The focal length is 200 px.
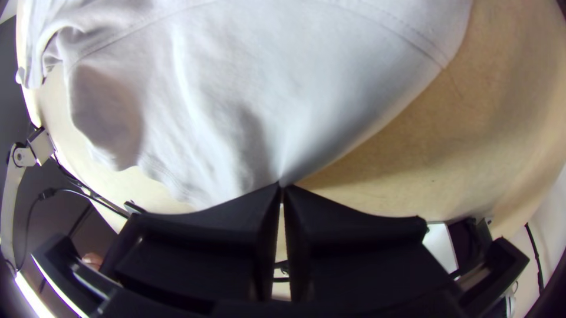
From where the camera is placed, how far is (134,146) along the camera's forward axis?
11.5 centimetres

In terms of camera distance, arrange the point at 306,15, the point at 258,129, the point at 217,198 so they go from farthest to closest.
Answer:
the point at 217,198
the point at 258,129
the point at 306,15

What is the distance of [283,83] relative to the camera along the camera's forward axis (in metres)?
0.082

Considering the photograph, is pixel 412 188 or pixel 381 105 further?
pixel 412 188

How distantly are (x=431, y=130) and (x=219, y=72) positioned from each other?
10.2cm

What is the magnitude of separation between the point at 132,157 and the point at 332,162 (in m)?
0.138

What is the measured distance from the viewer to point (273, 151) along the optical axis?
0.329 ft

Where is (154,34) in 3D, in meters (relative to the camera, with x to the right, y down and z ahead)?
(-0.062, -0.048, 0.075)

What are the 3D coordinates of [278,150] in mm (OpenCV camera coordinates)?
(-2, 8, 100)

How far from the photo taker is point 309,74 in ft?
0.256

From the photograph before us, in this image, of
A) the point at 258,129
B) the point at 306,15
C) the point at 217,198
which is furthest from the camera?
the point at 217,198

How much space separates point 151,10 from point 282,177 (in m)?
0.109

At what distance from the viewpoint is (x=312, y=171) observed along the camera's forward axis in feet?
0.335

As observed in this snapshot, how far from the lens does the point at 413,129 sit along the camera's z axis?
0.081 meters

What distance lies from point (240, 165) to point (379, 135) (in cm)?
7.2

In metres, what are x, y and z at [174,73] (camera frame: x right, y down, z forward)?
(-0.051, -0.029, 0.085)

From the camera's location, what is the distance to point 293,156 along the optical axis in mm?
100

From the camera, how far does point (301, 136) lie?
3.67 inches

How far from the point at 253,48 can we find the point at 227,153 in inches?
2.11

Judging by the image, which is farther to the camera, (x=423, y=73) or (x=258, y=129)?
(x=258, y=129)

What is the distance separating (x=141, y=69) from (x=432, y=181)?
17.9cm

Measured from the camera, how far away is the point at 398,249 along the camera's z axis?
0.117 feet
